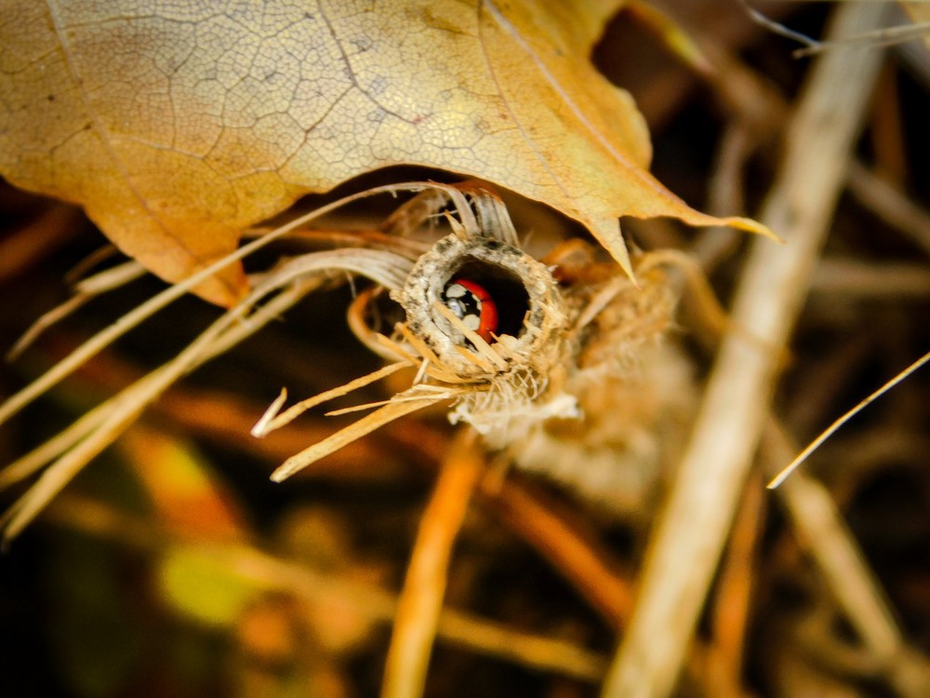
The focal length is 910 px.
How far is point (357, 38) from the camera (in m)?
0.077
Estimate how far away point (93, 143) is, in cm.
8.1
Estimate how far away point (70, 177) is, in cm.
8.2
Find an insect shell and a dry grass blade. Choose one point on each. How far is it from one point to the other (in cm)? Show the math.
Insect shell: at (472, 306), depth ≈ 7.5 cm
Dry grass blade: at (355, 432), depth ≈ 7.5 cm
Gap across the image ≈ 1.4 cm
Depth gap = 7.5 − 7.5 = 0.0 cm
Total distance = √(gap across the image² + depth gap²) = √(1.4² + 0.0²) = 1.4 cm
